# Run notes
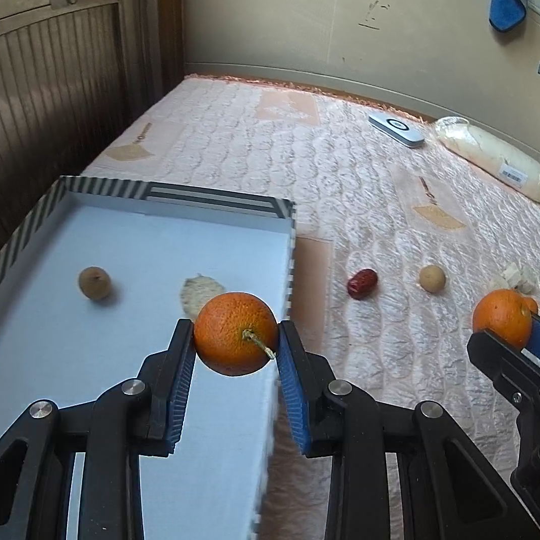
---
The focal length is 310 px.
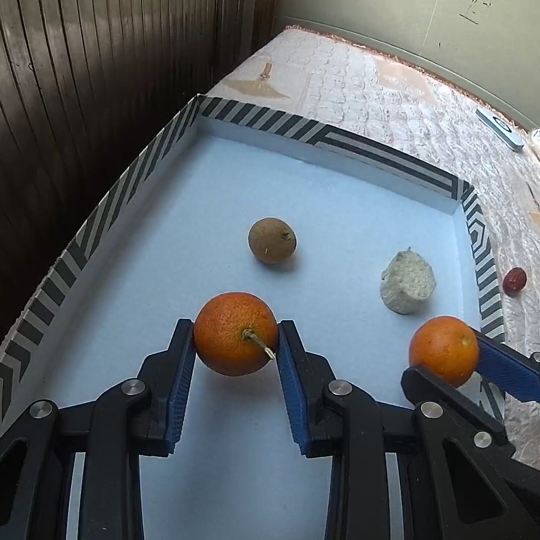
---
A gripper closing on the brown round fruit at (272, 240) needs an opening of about one inch.
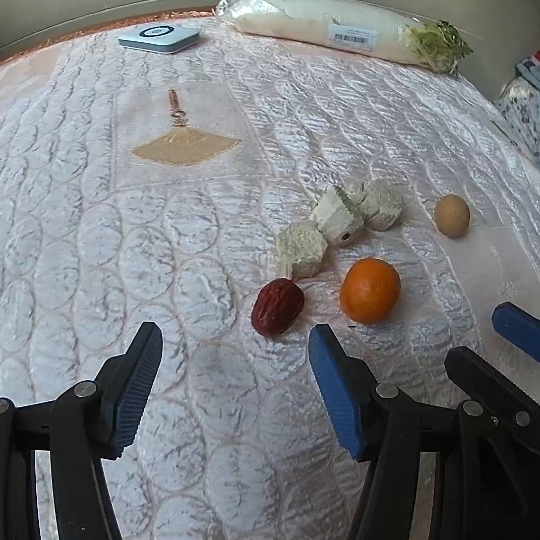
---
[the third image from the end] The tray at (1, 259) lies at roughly eight inches from the camera.
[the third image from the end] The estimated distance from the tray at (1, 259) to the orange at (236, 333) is eight inches.
